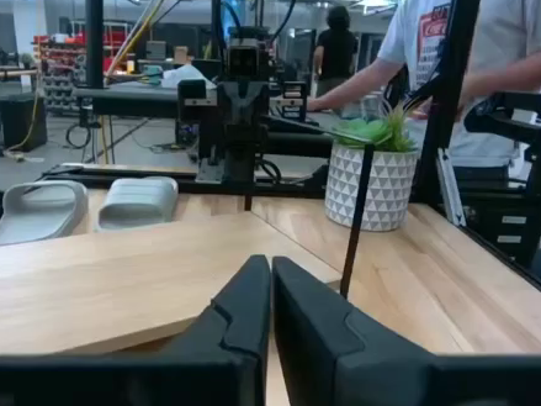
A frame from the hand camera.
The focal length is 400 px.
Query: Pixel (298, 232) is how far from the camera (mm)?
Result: 597
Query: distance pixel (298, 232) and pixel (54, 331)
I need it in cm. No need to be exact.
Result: 38
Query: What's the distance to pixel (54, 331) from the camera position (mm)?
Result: 269
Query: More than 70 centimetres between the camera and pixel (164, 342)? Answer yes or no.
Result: no
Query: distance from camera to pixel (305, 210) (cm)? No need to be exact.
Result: 68
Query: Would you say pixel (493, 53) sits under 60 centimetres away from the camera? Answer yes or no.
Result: no
